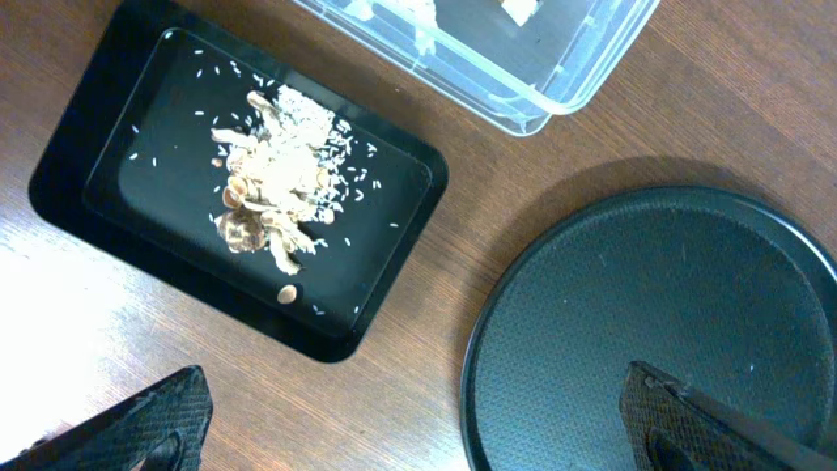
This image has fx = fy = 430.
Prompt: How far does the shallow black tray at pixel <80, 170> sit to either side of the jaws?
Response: Left 0.277 meters

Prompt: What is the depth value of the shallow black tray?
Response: 0.342 meters

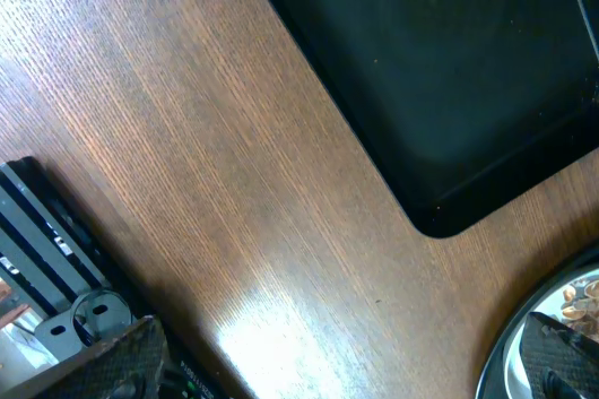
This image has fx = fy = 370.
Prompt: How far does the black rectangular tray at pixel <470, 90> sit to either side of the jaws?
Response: Right 0.088 meters

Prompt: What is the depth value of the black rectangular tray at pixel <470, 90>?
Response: 0.261 meters

